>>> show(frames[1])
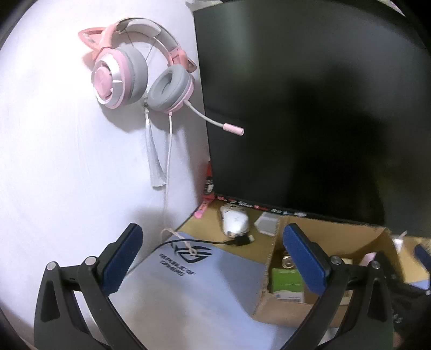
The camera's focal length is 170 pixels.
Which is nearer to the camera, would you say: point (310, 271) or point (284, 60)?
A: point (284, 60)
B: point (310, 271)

B

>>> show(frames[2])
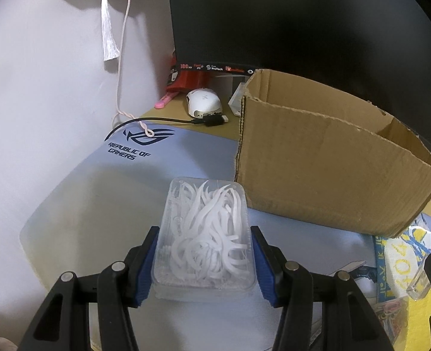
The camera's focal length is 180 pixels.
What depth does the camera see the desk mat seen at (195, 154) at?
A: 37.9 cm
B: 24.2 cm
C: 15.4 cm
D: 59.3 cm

B

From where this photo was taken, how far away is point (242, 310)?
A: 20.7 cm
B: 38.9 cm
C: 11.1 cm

C

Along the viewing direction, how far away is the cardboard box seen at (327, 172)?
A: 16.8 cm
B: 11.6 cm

B

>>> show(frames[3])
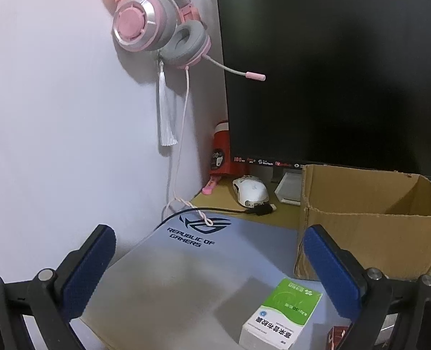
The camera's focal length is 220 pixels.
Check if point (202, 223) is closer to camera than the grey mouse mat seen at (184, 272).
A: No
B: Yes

A

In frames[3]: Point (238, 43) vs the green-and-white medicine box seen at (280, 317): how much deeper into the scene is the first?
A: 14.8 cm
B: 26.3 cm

A

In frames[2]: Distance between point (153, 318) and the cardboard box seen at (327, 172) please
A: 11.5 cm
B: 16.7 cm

B

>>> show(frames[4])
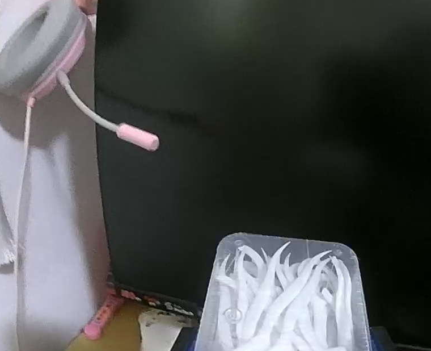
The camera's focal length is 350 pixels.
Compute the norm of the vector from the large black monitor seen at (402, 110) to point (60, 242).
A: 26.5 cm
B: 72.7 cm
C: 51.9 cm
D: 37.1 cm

D

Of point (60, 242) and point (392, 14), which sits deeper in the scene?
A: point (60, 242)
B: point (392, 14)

A

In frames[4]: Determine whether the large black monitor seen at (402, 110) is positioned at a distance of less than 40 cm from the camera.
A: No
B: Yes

B

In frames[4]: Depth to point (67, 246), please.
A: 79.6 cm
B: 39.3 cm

B

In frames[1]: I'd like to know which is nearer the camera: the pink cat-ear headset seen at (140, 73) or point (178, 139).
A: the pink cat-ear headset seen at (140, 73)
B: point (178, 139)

A

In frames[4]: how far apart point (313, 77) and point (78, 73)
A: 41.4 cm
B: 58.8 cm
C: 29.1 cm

C

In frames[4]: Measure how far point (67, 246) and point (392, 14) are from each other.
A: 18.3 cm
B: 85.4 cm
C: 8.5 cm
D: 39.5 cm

D

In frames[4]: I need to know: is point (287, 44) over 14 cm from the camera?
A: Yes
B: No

A

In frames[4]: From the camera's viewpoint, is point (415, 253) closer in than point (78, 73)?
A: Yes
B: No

A

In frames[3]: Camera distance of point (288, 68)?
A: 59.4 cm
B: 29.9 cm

B

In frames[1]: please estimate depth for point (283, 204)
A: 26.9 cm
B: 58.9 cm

A

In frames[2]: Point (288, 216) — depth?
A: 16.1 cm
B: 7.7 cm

A

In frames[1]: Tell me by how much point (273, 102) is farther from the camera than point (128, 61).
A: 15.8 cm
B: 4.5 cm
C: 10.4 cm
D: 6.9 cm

B

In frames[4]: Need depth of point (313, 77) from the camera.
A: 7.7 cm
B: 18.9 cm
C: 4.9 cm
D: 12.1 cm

B

